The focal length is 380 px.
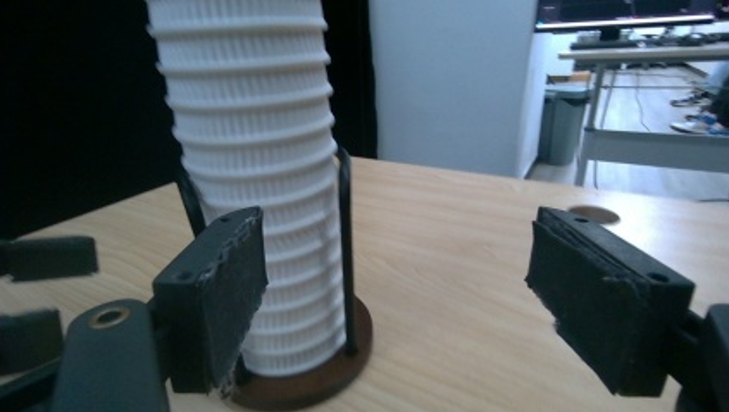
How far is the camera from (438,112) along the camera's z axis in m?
1.819

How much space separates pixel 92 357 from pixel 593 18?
6.053ft

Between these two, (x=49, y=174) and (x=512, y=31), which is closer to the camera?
(x=49, y=174)

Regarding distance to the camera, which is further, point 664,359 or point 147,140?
point 147,140

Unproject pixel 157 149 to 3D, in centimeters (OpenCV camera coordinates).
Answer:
(-64.2, -17.7, 115.9)

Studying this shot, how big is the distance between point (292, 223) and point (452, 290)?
0.167 metres

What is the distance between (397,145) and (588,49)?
3.095 feet

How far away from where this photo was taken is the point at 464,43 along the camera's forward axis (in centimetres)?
165.3

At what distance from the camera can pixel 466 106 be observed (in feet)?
5.713

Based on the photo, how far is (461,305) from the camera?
27.9cm

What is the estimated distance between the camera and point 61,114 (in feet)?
3.080

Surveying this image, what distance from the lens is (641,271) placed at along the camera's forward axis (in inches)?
2.58

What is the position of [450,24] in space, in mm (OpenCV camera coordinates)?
(383, -803, 1657)

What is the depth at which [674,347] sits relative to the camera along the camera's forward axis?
0.063 m

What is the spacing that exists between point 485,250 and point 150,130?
112.4cm

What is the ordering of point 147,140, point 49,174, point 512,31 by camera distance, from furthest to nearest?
point 512,31 > point 147,140 > point 49,174

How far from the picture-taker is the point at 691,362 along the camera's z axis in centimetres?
6.0

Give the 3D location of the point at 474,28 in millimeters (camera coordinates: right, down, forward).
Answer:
(476, -766, 1610)

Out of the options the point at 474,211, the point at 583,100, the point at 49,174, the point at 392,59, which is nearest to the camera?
the point at 474,211

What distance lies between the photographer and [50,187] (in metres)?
0.951

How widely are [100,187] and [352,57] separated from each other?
116.5 cm

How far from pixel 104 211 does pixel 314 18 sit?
467mm
